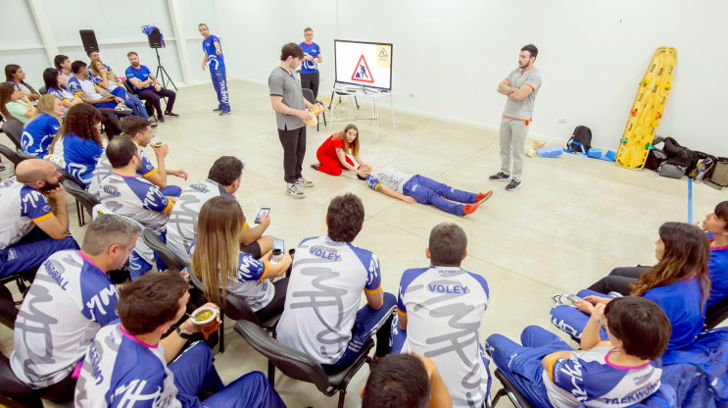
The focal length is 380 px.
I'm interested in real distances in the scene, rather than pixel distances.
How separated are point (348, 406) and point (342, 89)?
17.9 feet

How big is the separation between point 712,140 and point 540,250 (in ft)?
11.8

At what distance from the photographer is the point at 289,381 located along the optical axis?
220cm

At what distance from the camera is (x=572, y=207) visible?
164 inches

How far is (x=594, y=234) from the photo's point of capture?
3.67 m

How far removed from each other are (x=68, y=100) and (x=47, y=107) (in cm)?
171

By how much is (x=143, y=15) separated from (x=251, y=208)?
7494mm

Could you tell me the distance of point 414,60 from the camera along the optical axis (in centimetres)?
712

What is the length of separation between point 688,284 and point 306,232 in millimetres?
2794

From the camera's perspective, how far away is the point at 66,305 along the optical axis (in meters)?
1.55

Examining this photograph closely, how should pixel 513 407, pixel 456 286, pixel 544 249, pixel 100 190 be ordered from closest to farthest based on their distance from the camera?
1. pixel 456 286
2. pixel 513 407
3. pixel 100 190
4. pixel 544 249

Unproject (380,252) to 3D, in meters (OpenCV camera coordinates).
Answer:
(0.15, 0.43, 3.34)

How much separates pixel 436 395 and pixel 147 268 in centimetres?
214

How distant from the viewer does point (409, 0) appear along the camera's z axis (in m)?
6.74

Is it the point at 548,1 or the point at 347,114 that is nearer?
the point at 548,1

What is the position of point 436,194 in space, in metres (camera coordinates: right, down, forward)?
(0.78, -0.10, 4.06)

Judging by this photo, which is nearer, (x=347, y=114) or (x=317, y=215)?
(x=317, y=215)

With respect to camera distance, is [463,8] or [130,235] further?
[463,8]

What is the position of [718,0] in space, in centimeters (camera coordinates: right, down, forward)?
(425, -243, 449)

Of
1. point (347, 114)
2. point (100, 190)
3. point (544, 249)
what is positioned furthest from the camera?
point (347, 114)

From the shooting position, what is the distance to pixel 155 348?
4.42 ft

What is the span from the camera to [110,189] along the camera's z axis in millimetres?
2502

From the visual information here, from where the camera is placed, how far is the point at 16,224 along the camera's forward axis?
2319 millimetres
